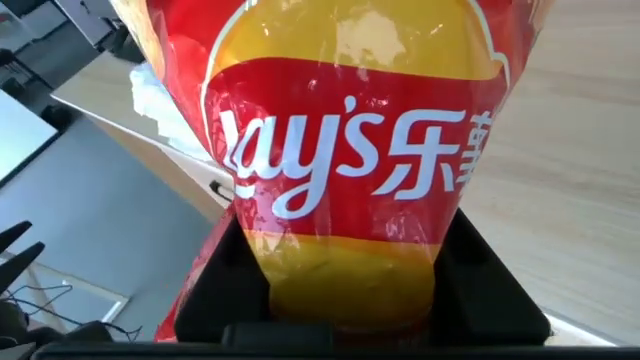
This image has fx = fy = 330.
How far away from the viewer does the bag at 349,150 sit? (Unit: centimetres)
6 centimetres from the camera.
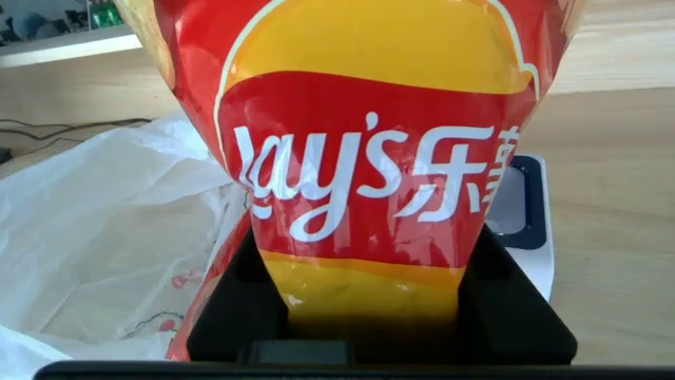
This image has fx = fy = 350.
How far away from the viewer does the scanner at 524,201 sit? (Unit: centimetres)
25 centimetres from the camera.
